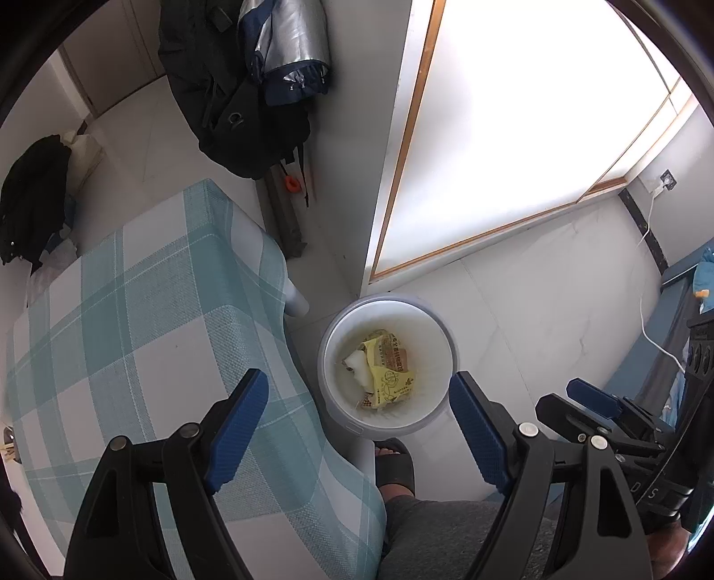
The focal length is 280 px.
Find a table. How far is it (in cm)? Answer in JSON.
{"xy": [134, 321], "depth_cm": 16.6}
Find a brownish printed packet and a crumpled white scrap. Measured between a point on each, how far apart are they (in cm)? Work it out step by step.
Brownish printed packet: at (393, 353), depth ~ 53.2 cm
Crumpled white scrap: at (357, 362), depth ~ 49.8 cm
Gap across the image ~ 7.1 cm
Depth gap = 53.2 - 49.8 = 3.4 cm
Distance = sqrt(gap across the image**2 + depth gap**2) = sqrt(7.1**2 + 3.4**2) = 7.9 cm
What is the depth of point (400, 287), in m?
0.649
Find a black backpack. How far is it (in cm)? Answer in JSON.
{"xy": [241, 102], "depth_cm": 22.4}
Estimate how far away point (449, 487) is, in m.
0.515
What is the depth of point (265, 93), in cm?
21.6
